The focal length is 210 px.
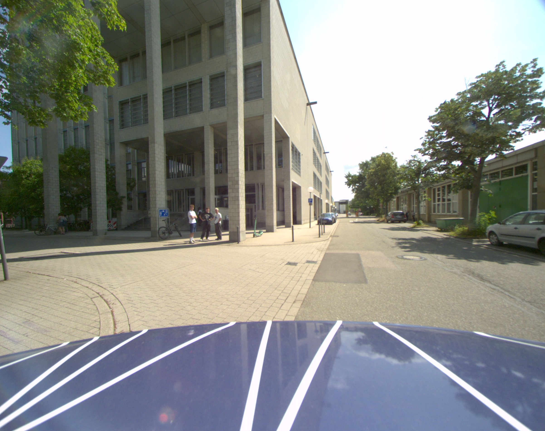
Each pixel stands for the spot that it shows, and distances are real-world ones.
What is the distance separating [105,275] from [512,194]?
2118 cm

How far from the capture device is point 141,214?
22913 mm

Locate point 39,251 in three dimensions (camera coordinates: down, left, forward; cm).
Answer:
(153, 984, 861)

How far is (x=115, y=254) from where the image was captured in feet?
26.4

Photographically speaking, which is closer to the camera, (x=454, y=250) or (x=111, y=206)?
(x=454, y=250)

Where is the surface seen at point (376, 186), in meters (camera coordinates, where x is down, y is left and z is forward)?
(-4.29, -15.31, 30.74)

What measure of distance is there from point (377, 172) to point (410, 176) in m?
14.9

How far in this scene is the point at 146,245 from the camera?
10.5 metres

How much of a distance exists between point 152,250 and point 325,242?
28.4 feet

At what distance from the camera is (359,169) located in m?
66.3

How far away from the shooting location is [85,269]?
5.79 meters

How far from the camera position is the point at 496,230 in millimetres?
8429

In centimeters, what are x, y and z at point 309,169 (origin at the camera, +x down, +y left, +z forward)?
(-726, -597, 3320)

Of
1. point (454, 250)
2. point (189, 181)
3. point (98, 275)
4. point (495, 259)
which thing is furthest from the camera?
point (189, 181)

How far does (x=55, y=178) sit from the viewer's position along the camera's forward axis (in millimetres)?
16059

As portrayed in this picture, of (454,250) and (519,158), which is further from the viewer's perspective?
(519,158)

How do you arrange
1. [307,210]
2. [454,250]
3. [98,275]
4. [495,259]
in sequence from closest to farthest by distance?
[98,275]
[495,259]
[454,250]
[307,210]

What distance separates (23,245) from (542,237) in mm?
22153

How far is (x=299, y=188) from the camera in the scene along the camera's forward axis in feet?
84.9

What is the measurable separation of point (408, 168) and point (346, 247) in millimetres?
14918

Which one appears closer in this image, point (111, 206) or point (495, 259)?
point (495, 259)

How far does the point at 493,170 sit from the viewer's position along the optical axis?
14.5 meters

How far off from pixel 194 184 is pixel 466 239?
79.1 feet
